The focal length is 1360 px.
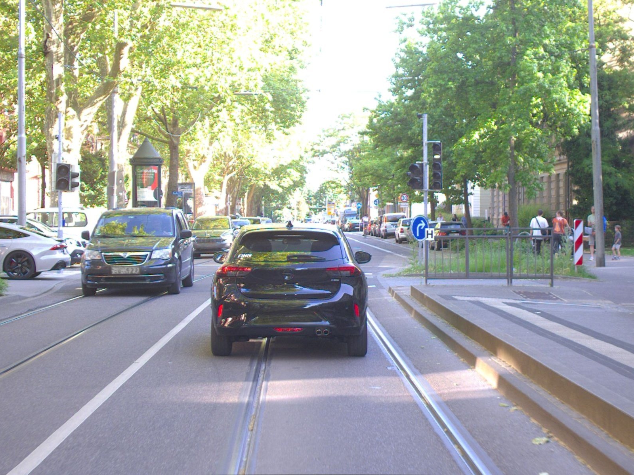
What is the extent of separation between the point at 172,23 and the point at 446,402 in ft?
120

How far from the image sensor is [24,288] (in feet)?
91.1

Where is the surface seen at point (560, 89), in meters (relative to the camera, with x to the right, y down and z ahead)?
(8.47, -5.12, 47.25)

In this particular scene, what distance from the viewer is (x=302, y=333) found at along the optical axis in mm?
13837

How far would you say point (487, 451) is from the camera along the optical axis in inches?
351

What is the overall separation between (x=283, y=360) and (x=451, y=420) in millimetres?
4271

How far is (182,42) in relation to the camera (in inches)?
1769

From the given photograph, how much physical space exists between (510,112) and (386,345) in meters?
35.2

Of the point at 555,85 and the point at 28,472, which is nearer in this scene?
the point at 28,472

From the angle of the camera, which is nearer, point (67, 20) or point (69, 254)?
point (69, 254)

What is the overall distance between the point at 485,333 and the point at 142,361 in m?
3.71

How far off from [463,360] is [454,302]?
4.71 m

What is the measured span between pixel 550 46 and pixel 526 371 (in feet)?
123

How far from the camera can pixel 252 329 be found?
13933 mm

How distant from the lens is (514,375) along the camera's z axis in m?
11.8

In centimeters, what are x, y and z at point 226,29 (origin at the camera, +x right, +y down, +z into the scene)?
(-296, -678, 4453)

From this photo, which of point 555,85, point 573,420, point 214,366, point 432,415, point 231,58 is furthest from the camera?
point 555,85

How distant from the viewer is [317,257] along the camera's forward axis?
14108 mm

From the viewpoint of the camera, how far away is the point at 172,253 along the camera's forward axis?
26.8 meters

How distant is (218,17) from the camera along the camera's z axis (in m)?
45.2

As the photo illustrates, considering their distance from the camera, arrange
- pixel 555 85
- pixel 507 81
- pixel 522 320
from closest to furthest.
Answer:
pixel 522 320
pixel 555 85
pixel 507 81

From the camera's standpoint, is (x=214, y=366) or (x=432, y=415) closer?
(x=432, y=415)

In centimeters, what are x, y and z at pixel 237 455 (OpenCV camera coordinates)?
(-51, 139, 868)
